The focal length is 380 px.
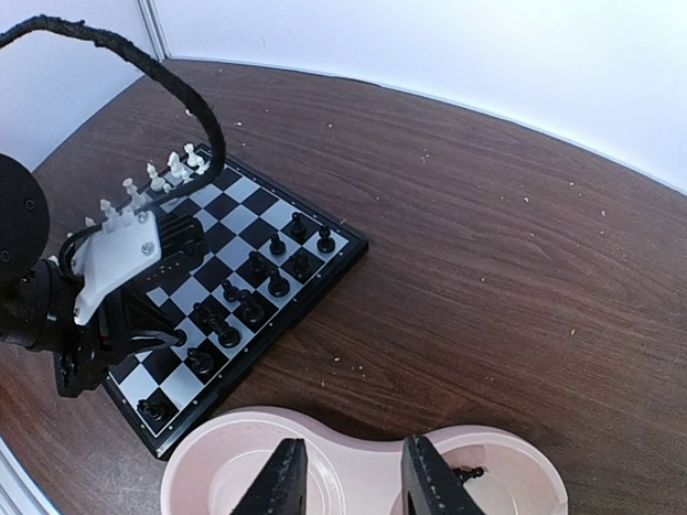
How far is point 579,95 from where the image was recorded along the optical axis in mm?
438

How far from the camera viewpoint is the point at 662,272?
0.340 metres

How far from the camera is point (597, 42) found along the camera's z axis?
367 mm

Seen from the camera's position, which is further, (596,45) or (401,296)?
(596,45)

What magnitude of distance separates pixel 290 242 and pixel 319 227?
0.107ft

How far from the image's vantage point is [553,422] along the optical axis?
0.266m

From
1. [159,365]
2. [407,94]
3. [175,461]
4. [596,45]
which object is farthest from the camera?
[407,94]

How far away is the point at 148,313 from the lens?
259mm

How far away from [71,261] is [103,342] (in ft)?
0.220

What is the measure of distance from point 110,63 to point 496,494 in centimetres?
97.0

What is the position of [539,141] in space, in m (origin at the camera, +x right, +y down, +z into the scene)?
(0.286, -0.169, 0.477)

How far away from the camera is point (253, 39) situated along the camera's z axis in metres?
0.622

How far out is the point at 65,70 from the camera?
0.544 metres

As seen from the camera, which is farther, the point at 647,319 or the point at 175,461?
the point at 647,319

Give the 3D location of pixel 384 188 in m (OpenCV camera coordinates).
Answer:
(0.047, -0.080, 0.427)

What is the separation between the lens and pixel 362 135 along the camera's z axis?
0.487m

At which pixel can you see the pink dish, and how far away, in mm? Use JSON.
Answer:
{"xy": [367, 472], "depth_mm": 216}

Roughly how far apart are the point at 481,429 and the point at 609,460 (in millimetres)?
147
